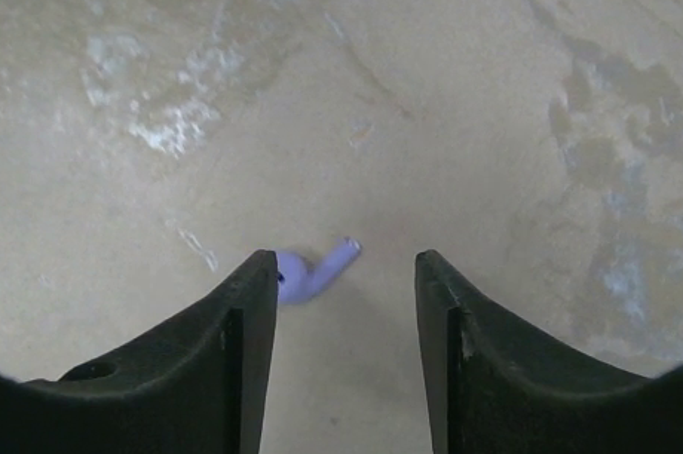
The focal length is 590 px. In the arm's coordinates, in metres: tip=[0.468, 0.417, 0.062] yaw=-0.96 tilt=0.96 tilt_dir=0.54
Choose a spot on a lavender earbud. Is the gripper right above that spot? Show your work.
Lavender earbud: pixel (302, 282)
Going straight down, the gripper lands at: (334, 258)
Offset right in the image ~ -0.011 m
Offset up in the image ~ -0.007 m
Image right, in the arm's axes = (cos(yaw), sin(yaw)) = (cos(-0.96), sin(-0.96)) = (0.574, -0.819)
Image up, in the arm's axes = (-sin(yaw), cos(yaw)) = (0.819, 0.574)
Move = offset right * image right + offset up * image up = -0.011 * (0.574, -0.819) + (-0.007) * (0.819, 0.574) = (-0.012, 0.005) m
Target = tip + move = (0.468, 0.417) + (-0.012, 0.005) = (0.456, 0.422) m
Length of the move = sqrt((-0.012)**2 + 0.005**2) = 0.013 m
Lined up (within 0.02 m)? 0.013 < 0.02, so yes
